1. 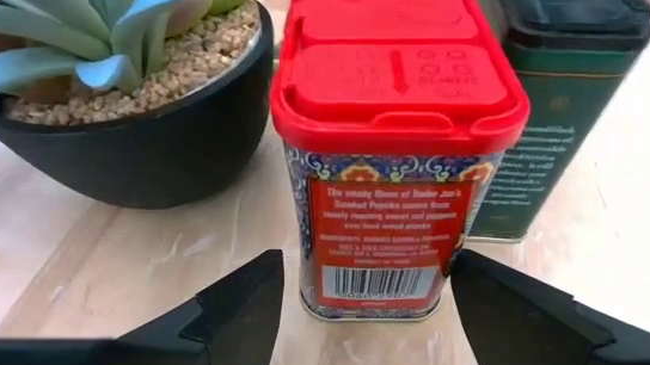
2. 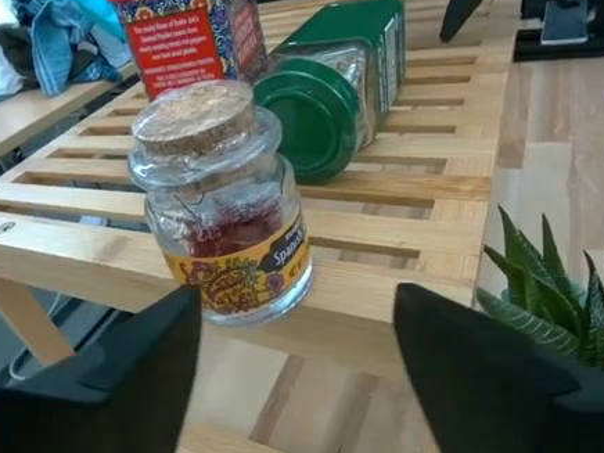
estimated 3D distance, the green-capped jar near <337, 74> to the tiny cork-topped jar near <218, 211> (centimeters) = 8.6
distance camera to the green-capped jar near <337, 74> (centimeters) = 17.7
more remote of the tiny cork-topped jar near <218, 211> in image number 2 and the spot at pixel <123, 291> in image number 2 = spot at pixel <123, 291> in image number 2
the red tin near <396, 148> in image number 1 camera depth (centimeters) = 7.0
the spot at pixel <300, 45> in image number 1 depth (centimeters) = 8.2
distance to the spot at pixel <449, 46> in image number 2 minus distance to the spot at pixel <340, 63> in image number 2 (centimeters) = 10.1
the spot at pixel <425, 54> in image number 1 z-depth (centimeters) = 7.8
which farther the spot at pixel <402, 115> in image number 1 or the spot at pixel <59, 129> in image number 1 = spot at pixel <59, 129> in image number 1
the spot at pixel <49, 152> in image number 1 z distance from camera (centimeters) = 10.8
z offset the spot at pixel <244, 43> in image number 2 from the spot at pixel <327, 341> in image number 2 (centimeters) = 5.5
